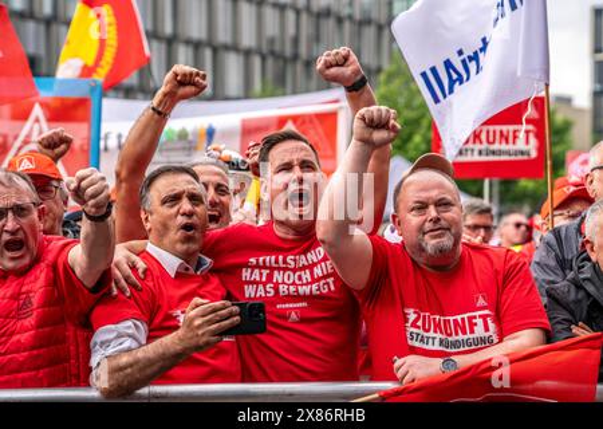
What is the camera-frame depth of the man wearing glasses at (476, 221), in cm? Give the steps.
Edges: (478, 198), (478, 243)
Actual span across the view ≈ 29.8 cm
Span in the image = 243 - 198 = 45 px
Focal length ≈ 1150 px
Distance = focal length · actual span / span in the image = 1150 · 29.8 / 45 = 761.6 cm
